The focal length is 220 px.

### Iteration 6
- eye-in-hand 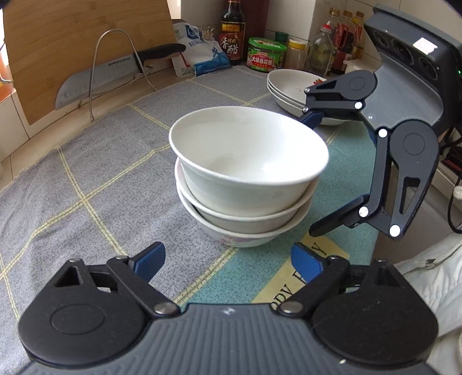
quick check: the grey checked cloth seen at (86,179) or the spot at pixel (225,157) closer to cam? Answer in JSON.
{"estimate": "spot at pixel (225,157)"}
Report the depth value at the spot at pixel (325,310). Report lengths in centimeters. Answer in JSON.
{"estimate_cm": 5.2}
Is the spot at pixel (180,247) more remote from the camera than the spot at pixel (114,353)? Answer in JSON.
{"estimate": true}
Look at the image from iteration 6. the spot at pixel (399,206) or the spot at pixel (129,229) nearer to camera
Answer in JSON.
{"estimate": "spot at pixel (399,206)"}

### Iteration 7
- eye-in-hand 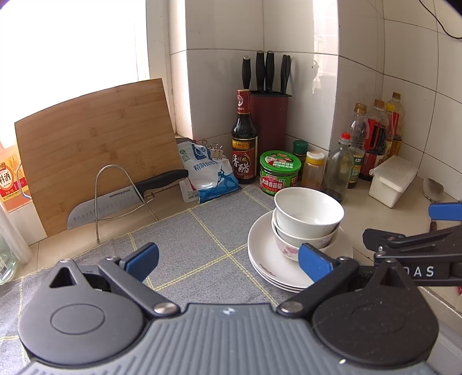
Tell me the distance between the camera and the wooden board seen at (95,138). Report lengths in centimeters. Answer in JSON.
{"estimate_cm": 37.0}
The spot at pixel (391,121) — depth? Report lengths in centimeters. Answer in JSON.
{"estimate_cm": 52.9}
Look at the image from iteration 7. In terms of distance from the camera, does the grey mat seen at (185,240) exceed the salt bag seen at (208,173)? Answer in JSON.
{"estimate": false}
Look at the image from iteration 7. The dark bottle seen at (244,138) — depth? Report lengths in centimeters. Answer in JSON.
{"estimate_cm": 51.0}
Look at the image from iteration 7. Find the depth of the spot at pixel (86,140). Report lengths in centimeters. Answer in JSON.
{"estimate_cm": 35.9}
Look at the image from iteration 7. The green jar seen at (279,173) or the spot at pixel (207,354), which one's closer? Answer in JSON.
{"estimate": "spot at pixel (207,354)"}
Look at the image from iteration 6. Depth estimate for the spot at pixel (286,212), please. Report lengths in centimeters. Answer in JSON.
{"estimate_cm": 13.0}
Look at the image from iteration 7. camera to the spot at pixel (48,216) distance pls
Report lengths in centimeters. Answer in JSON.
{"estimate_cm": 32.4}
